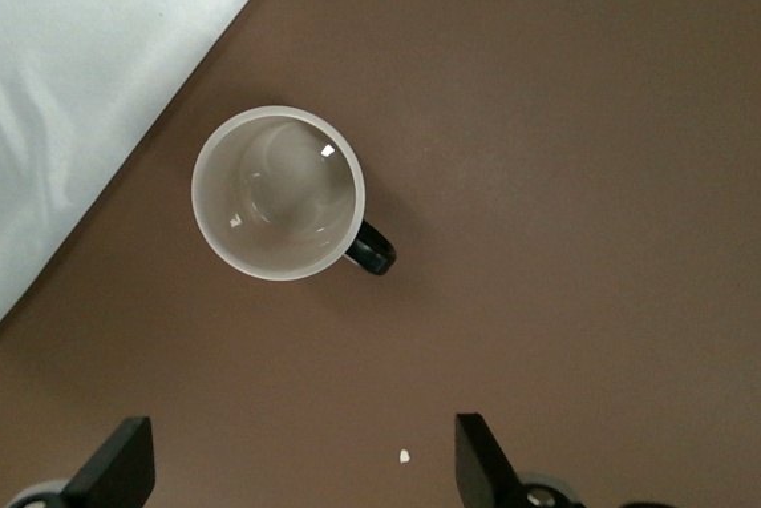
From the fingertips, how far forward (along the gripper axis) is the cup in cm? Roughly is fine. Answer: About 21 cm.
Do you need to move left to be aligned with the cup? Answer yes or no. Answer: Yes.
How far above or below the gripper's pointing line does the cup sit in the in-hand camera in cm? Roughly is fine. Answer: Up: 7 cm.
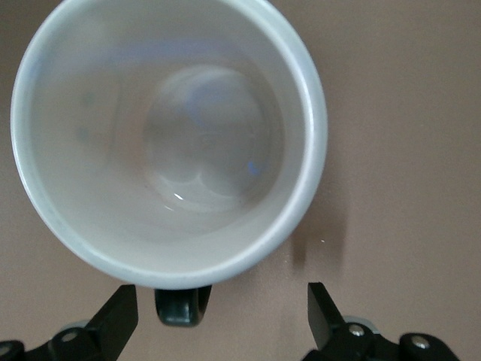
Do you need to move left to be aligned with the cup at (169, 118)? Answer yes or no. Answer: Yes.
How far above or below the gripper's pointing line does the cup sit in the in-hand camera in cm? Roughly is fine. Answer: Up: 10 cm.
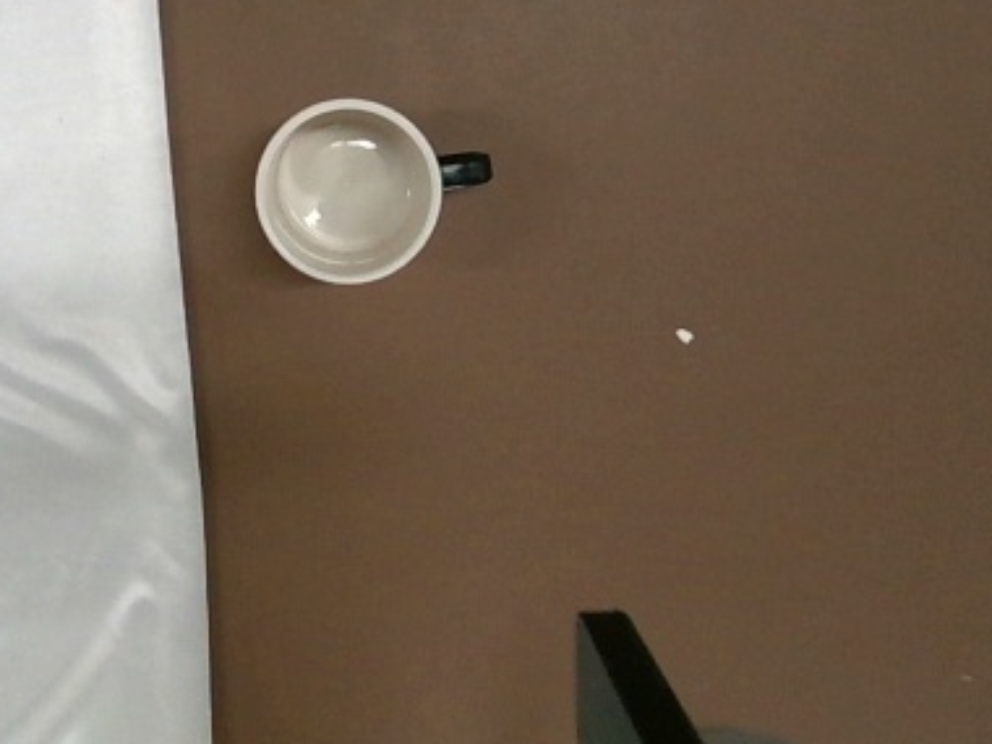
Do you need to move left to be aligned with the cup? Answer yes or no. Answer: No.
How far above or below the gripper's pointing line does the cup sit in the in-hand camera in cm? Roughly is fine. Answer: Up: 6 cm.
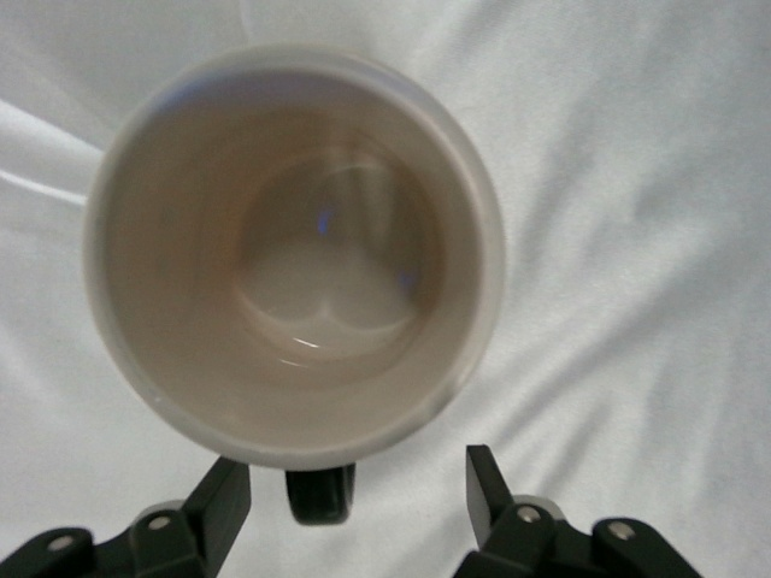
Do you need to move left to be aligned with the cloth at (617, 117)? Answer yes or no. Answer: No.
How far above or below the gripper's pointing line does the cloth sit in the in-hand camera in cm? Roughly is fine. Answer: Up: 12 cm.
